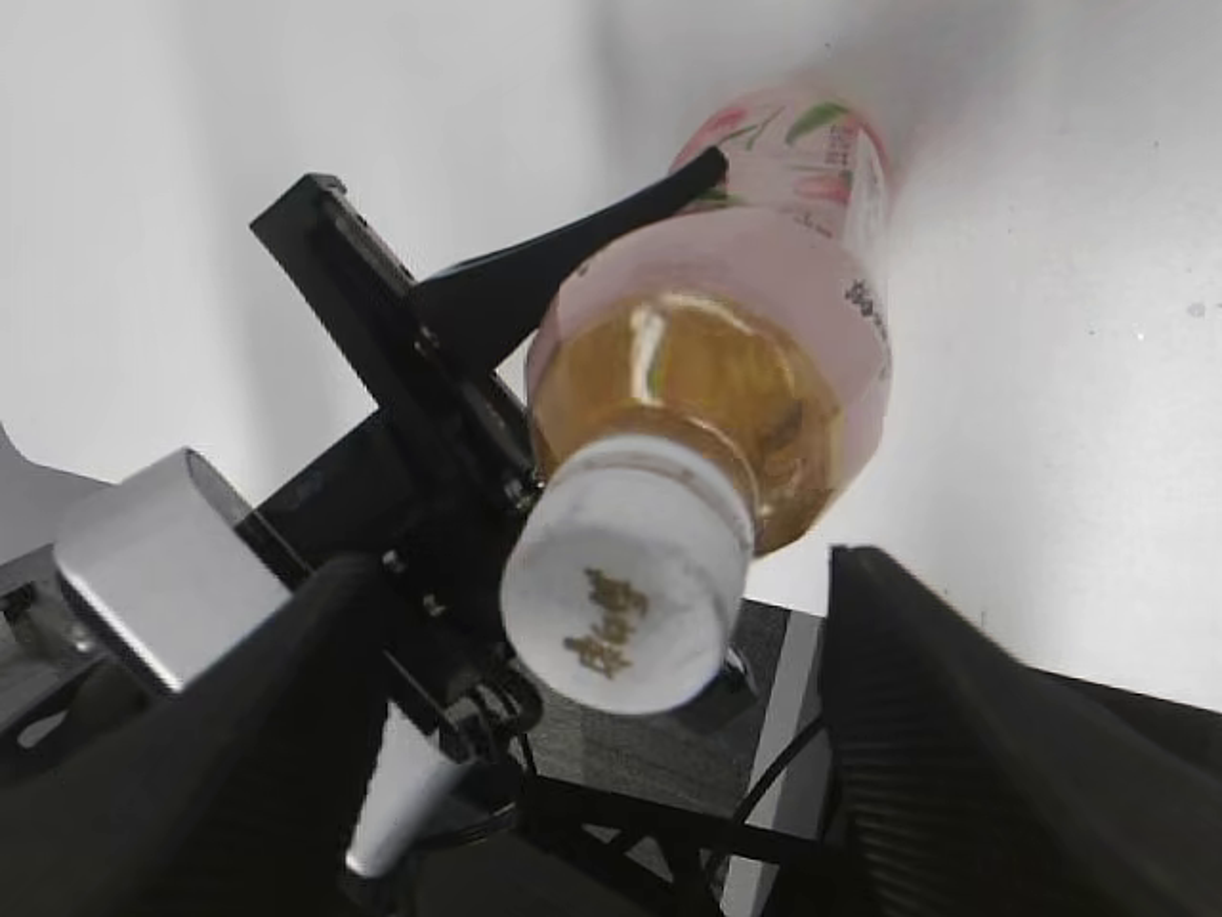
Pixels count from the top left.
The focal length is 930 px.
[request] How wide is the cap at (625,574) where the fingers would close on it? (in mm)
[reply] 30 mm
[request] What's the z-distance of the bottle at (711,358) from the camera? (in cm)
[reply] 14.7 cm
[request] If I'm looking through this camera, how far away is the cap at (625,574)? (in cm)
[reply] 11.9 cm
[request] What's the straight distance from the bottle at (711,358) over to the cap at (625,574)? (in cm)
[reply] 4.3 cm
